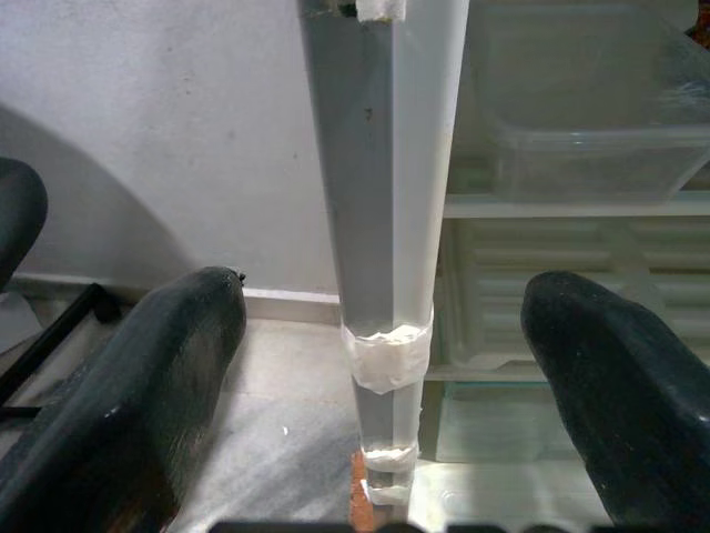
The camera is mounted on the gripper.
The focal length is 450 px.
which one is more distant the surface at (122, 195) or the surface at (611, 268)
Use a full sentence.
Of the two, the surface at (122, 195) and the surface at (611, 268), the farther is the surface at (122, 195).
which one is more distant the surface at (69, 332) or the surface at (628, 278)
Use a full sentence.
Of the two, the surface at (69, 332) and the surface at (628, 278), the farther is the surface at (69, 332).
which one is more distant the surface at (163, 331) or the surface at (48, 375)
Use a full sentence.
Of the two, the surface at (163, 331) and the surface at (48, 375), the farther is the surface at (48, 375).
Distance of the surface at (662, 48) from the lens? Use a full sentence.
The camera sees the surface at (662, 48) at a depth of 26.5 centimeters.
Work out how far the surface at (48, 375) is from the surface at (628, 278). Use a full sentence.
The surface at (628, 278) lies at a distance from the surface at (48, 375) of about 100.1 centimeters.
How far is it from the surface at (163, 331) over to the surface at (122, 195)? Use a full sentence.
Between the surface at (163, 331) and the surface at (122, 195), the distance is 78.8 centimeters.
